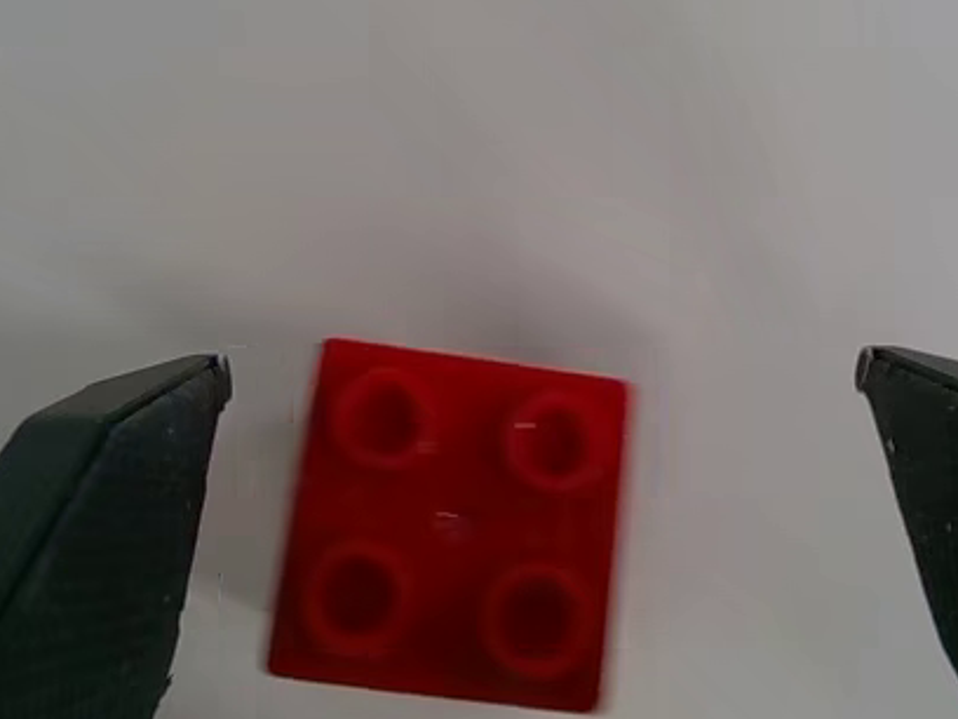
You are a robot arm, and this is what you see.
Estimate the distance between the camera and the red cube.
About 93 millimetres from the camera.
I need the width of the red cube.
Approximately 33 millimetres.
